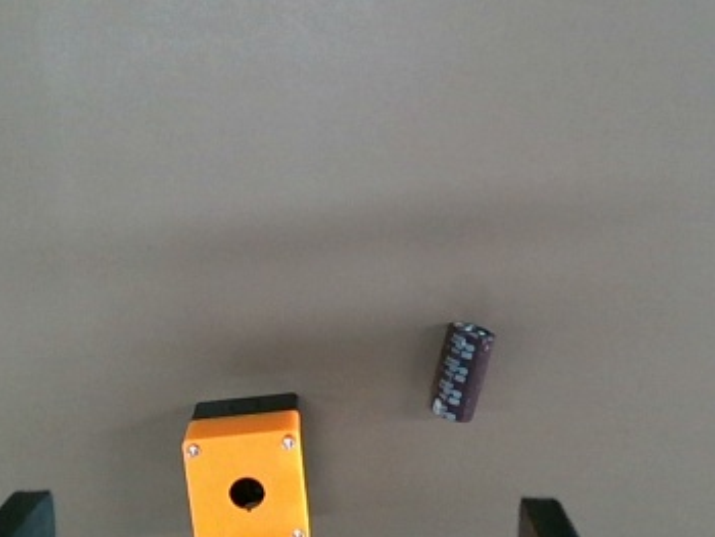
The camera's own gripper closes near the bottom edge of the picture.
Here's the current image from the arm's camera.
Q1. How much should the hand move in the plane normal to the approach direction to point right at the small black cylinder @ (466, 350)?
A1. 94 millimeters right, 62 millimeters down.

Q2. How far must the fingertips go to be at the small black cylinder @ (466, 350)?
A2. 373 millimeters.

